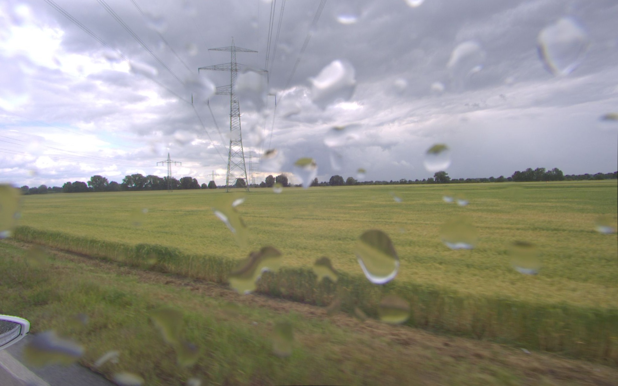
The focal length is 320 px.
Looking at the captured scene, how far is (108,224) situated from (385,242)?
15762mm

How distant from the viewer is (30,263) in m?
7.32

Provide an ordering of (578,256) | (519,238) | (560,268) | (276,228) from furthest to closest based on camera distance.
1. (276,228)
2. (519,238)
3. (578,256)
4. (560,268)

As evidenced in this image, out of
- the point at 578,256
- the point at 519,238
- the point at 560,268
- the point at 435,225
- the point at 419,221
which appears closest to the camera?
the point at 560,268

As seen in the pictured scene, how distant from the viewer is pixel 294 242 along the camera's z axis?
11.4 meters

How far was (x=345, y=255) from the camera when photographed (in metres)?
8.96

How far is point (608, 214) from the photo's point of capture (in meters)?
21.1

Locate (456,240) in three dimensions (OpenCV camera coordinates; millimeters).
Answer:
(5546, 1504, 11907)

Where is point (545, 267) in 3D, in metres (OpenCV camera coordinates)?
(5.61, 1.57, 7.52)

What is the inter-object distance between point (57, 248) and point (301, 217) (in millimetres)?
13453

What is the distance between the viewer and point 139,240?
11498 millimetres

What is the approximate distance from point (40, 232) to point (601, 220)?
2953 centimetres

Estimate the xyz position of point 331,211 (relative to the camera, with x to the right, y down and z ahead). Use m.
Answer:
(1.99, 1.10, 28.77)

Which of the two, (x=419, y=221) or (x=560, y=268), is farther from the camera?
(x=419, y=221)

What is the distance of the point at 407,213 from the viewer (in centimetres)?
2505

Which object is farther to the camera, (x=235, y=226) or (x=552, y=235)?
(x=235, y=226)

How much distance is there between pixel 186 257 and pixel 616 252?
482 inches

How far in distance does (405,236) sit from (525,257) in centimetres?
474

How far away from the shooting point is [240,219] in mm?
21582

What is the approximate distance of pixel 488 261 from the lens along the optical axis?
8242mm

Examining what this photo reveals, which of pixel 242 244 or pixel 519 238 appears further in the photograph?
pixel 519 238

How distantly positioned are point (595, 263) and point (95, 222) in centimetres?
2349

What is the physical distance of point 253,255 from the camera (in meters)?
8.88
